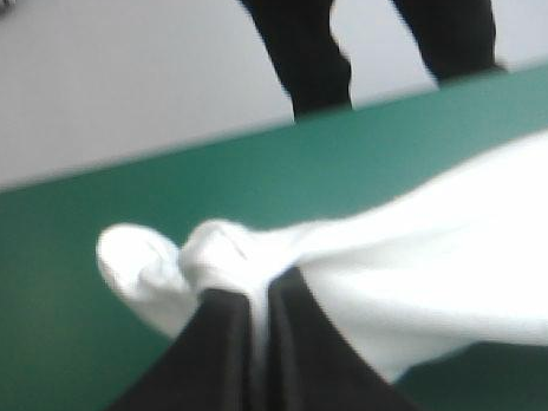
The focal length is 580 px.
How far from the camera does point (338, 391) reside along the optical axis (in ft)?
0.245

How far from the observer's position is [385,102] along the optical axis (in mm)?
469

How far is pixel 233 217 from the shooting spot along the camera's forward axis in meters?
0.454

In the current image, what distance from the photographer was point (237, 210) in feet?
1.505

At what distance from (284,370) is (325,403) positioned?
0.010m

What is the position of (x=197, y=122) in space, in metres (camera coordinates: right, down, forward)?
(-0.211, -0.231, 1.600)

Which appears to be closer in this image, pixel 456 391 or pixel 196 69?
pixel 456 391

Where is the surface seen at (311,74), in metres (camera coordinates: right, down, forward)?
(0.068, -0.238, 1.047)

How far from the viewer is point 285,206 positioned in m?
0.452

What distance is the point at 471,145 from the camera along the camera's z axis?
17.06 inches

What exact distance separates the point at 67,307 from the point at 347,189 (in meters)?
0.225

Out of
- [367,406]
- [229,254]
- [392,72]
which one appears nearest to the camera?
[367,406]

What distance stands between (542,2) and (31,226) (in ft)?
4.813

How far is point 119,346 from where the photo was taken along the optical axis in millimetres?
416

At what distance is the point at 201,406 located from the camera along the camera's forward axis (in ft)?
0.231

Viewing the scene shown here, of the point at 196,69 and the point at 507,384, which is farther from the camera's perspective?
the point at 196,69

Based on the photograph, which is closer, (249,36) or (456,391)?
(456,391)

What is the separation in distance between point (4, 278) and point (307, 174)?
248mm

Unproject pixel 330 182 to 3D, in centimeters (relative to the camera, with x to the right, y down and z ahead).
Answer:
(4.4, -1.8, 45.6)

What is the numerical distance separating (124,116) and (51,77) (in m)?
0.320

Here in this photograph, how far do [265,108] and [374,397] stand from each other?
154.6 cm

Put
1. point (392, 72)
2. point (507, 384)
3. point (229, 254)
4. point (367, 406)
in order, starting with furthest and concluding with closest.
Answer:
1. point (392, 72)
2. point (507, 384)
3. point (229, 254)
4. point (367, 406)

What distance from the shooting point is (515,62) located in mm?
1426
